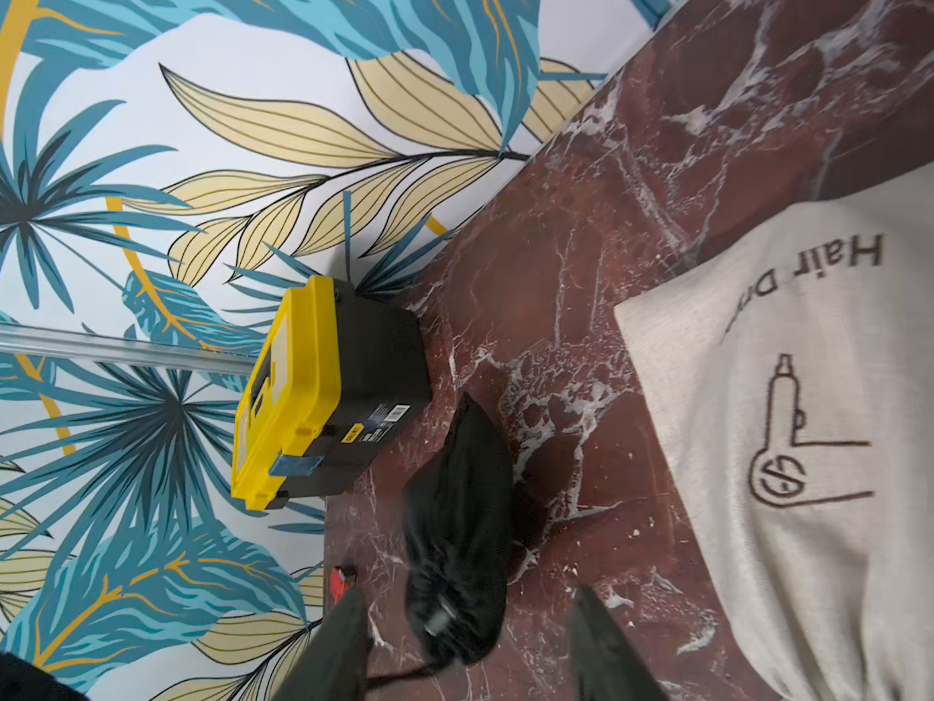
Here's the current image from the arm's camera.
The gripper's remaining advance to be level with the yellow-lidded toolbox near x=304, y=398 is 0.360 m.
To be in line with the yellow-lidded toolbox near x=304, y=398, the fingertips should slide 0.179 m to the left.
